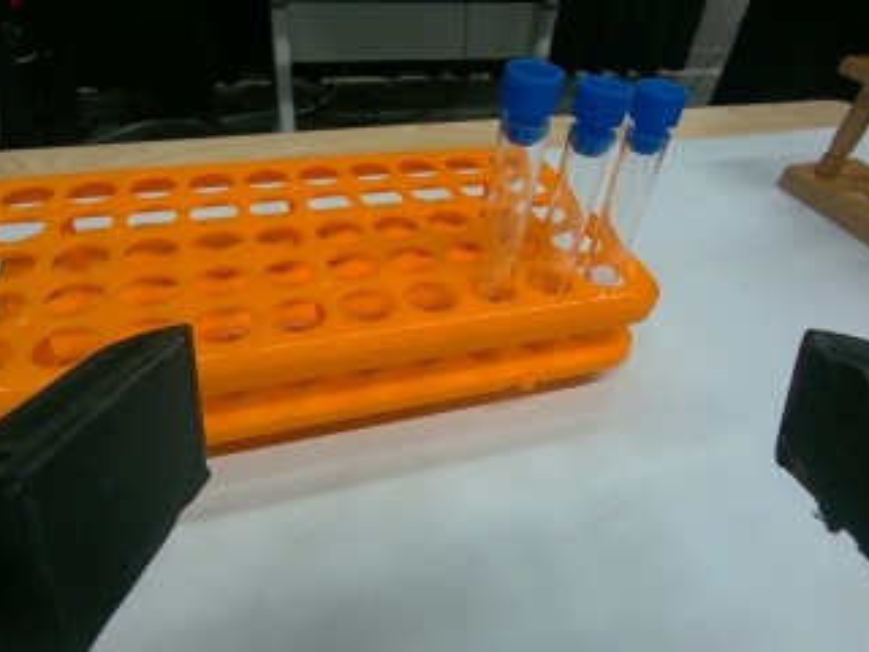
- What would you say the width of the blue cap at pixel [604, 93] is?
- 0.014 meters
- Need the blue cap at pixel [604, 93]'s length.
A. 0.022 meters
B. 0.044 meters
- A
